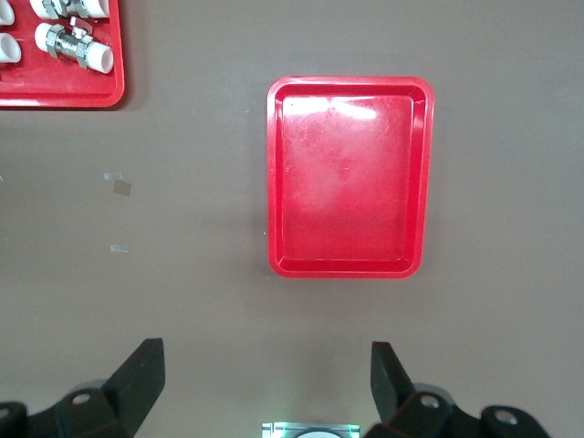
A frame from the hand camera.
Prompt: Report the depth value at the spot at pixel (109,135). Roughly is fine.
Response: 60 centimetres

Prompt: Please estimate how far the spot at pixel (411,158) lies from the spot at pixel (109,135). Roughly is fine.
Response: 51 centimetres

Prompt: Work out how far the spot at pixel (234,405) is from the camera's viewpoint. Roughly is fine.
Response: 70 centimetres

